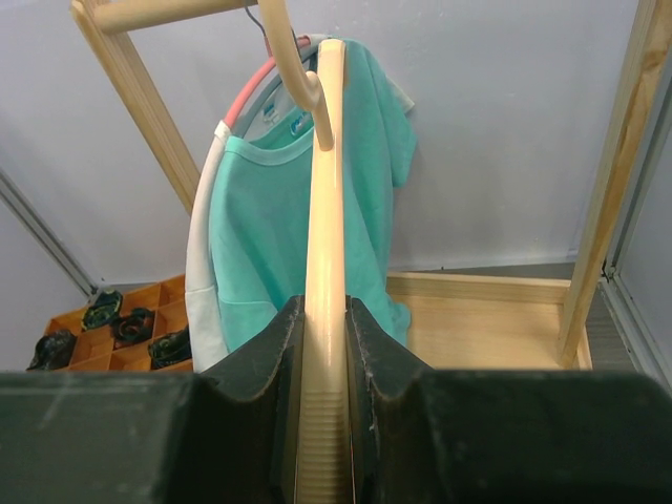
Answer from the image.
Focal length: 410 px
Depth estimate for the spot at <329, 427>, please. No need to be exact. Say it as you would aloud.
One hundred four millimetres
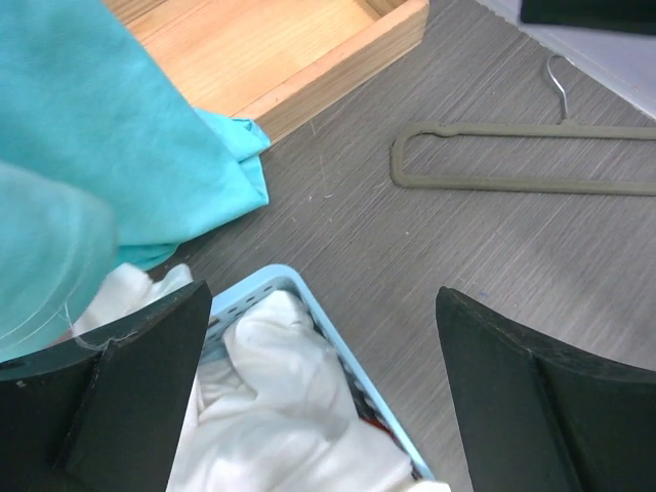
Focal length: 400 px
Depth estimate for the spot at <265, 367>, please. No need to be exact. Say it as you would aloud.
Two hundred eighty-two millimetres
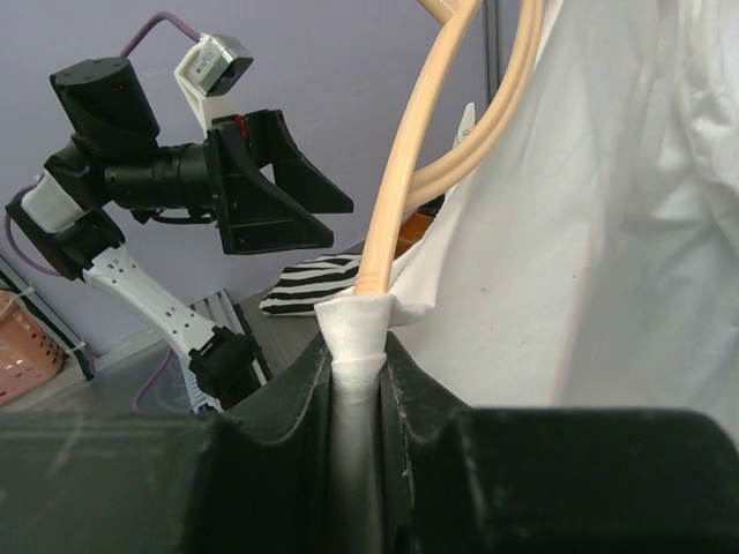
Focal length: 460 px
Depth estimate for the spot at <148, 343>, please. No need to be exact. Say it as you would aloud.
Nine hundred nine millimetres
